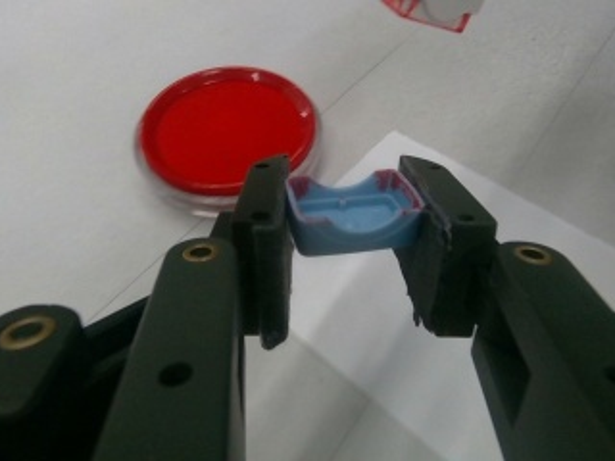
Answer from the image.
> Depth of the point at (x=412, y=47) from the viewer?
23.2 cm.
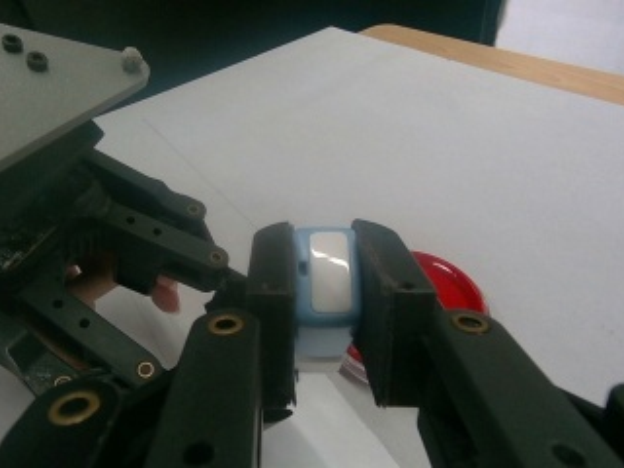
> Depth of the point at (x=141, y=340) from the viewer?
22.8 cm.
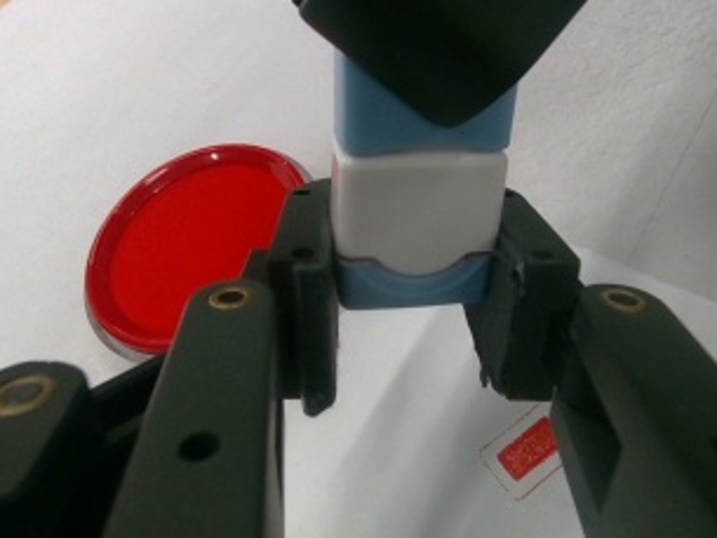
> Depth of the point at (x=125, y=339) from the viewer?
14.2 cm.
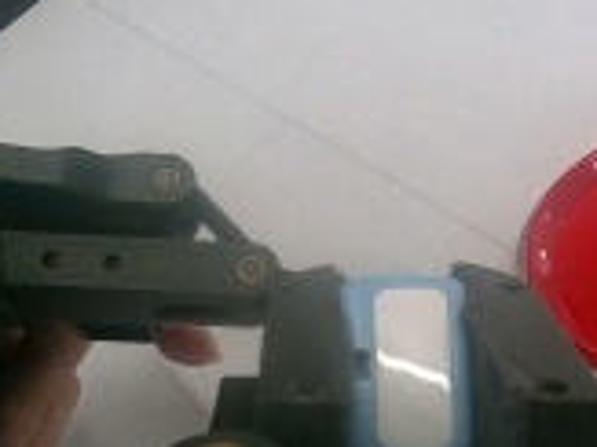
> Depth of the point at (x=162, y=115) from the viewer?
33.5 cm.
